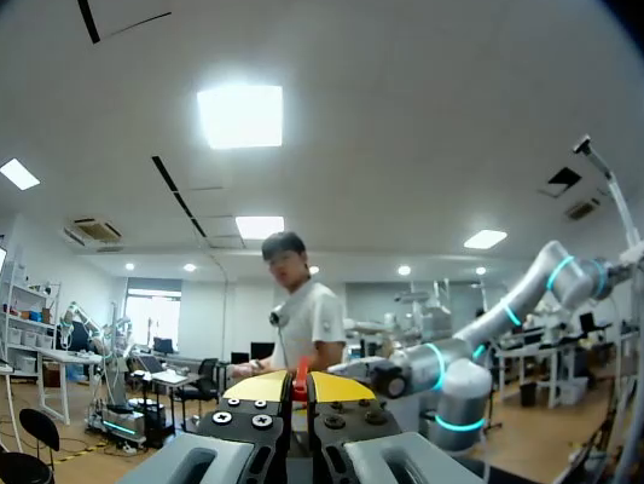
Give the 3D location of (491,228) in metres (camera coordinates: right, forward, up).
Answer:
(2.823, 3.599, 0.287)

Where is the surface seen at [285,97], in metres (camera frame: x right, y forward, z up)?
(-0.229, 1.552, 1.000)

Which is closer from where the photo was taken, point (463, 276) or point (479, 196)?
point (479, 196)

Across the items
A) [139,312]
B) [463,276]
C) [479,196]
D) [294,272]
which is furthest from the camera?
[463,276]

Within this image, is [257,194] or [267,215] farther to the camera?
[267,215]

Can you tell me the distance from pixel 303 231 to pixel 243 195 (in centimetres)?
113.8

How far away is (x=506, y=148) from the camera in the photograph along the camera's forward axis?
6.261 ft

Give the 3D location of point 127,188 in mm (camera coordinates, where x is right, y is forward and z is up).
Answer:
(-2070, 2137, 635)

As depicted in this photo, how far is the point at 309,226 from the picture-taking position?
3.372 metres

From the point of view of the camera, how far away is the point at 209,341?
4.478m

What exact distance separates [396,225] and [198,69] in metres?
3.012

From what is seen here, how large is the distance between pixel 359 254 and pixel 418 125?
2.646m

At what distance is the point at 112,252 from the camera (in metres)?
3.321

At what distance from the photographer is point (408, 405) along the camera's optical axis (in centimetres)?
146.6

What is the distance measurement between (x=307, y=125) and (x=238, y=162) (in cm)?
72.2

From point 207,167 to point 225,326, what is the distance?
355.7cm

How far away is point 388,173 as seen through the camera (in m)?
2.407

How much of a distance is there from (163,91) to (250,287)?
167.61 inches

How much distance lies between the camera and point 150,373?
5.495 ft

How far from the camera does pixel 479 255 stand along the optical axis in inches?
182.96

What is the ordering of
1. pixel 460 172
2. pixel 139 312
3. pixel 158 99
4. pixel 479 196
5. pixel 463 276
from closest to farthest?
1. pixel 158 99
2. pixel 460 172
3. pixel 479 196
4. pixel 139 312
5. pixel 463 276

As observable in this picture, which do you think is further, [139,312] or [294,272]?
[139,312]

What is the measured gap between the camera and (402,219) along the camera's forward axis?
3.286 meters
